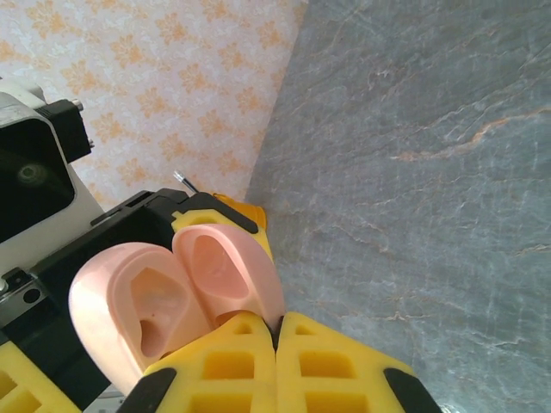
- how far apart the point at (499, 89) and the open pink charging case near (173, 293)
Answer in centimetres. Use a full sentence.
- From the point at (499, 89) to the open pink charging case near (173, 293) it is 32 centimetres.
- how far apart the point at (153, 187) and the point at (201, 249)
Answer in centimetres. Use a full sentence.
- From the point at (153, 187) to the point at (201, 249) it is 66 centimetres.
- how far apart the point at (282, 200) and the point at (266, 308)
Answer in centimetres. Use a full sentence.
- From the point at (282, 200) to the point at (266, 308) it is 49 centimetres.
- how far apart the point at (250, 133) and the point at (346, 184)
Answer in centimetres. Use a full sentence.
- From the point at (250, 133) to the point at (346, 184) it is 38 centimetres.
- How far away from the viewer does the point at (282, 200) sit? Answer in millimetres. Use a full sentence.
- Along the camera's viewing axis, the point at (282, 200) is 568 millimetres out.
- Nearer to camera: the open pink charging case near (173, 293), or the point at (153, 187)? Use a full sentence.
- Of the two, the open pink charging case near (173, 293) and the point at (153, 187), the one nearest the camera is the open pink charging case near (173, 293).
